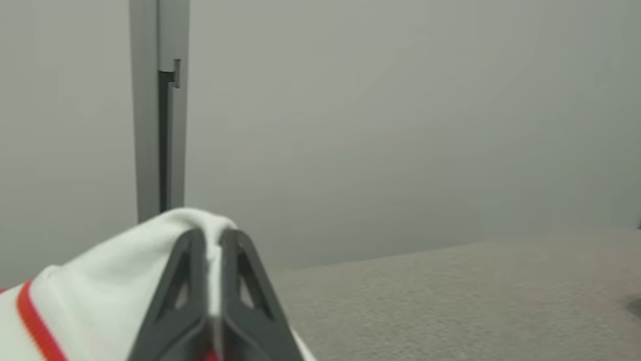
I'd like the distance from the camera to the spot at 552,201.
Approximately 92.0 cm.
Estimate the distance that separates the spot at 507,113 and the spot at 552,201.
Approximately 23.6 cm.
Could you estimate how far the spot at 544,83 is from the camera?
Approximately 77.9 cm.
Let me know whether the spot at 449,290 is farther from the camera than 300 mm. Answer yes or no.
Yes.
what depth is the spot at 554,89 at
Approximately 79.4 cm.
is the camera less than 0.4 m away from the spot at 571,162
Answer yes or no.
No.
